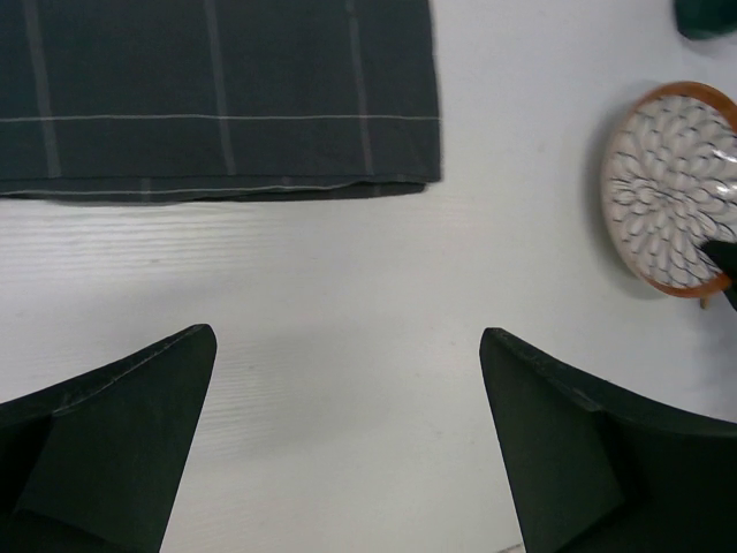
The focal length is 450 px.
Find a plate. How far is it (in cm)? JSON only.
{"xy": [669, 177], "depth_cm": 44.4}
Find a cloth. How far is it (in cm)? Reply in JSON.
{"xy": [157, 100], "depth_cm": 26.5}
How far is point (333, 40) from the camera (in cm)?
31.1
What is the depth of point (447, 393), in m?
0.370
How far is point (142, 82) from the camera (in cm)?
26.1
